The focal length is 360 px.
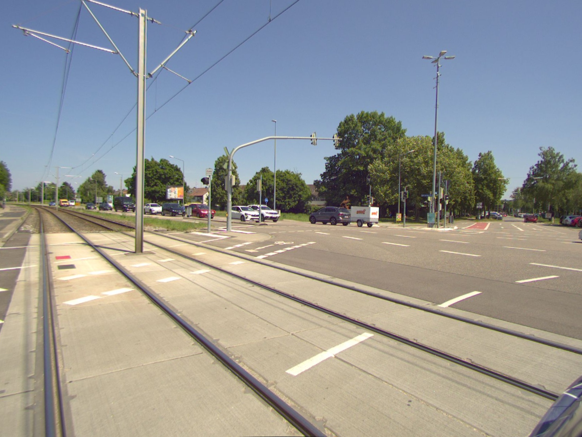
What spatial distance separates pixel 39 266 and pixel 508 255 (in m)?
13.0

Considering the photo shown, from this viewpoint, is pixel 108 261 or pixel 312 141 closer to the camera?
pixel 108 261

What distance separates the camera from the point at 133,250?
1167 centimetres

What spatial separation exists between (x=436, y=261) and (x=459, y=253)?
2.28m

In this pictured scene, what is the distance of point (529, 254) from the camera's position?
1168 cm

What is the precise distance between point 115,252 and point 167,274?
4.42 m

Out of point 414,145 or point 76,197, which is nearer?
point 414,145

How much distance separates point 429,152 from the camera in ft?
156

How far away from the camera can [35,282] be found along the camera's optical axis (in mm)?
6796

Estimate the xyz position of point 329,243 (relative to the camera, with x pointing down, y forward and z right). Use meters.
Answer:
(0.95, 14.44, 1.52)

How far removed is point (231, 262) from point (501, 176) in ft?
265

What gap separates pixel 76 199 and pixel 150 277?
7621 centimetres

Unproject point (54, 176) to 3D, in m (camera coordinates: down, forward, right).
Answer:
(-6.62, 58.77, -39.04)

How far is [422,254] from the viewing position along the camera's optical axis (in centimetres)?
1137

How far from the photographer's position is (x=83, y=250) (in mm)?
11572

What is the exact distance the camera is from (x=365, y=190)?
70.6m

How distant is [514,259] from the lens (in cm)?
1056

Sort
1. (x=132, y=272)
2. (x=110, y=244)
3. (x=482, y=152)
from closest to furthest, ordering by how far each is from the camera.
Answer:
(x=132, y=272)
(x=110, y=244)
(x=482, y=152)

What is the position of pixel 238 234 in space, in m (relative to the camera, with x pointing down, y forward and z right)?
(0.79, 18.76, -2.75)

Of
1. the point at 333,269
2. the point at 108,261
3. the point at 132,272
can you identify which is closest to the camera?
the point at 132,272

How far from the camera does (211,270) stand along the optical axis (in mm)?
8478

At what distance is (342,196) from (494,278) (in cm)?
6513

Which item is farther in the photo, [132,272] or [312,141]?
[312,141]
